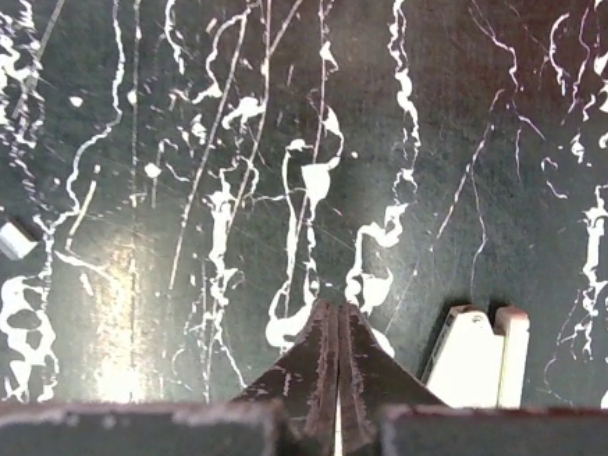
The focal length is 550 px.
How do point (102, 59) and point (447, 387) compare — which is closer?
point (447, 387)

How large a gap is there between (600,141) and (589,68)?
0.037 m

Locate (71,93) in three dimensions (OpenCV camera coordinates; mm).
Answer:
(-112, -64, 273)

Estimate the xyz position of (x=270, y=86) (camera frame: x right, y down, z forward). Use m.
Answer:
(-0.016, -0.069, 0.271)

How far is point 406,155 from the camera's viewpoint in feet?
0.888

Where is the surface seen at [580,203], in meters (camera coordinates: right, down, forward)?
(0.142, -0.013, 0.269)

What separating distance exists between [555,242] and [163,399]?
0.704 feet

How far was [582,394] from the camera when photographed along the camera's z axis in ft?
0.891

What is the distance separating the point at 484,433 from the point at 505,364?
23.0 centimetres

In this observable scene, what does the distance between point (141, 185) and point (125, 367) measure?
91mm

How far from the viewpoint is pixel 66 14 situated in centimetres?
27.2

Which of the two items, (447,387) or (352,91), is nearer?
(447,387)

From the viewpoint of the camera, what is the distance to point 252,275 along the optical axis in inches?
10.77

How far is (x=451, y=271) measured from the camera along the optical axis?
27.1cm

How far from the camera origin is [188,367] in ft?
0.904

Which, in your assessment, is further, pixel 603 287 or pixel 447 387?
pixel 603 287

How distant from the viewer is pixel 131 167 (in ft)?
0.897

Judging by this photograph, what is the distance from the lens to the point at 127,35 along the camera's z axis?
0.893 feet

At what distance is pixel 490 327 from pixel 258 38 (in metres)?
0.178

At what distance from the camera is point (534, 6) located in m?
0.267

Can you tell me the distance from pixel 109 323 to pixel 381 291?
0.136 meters
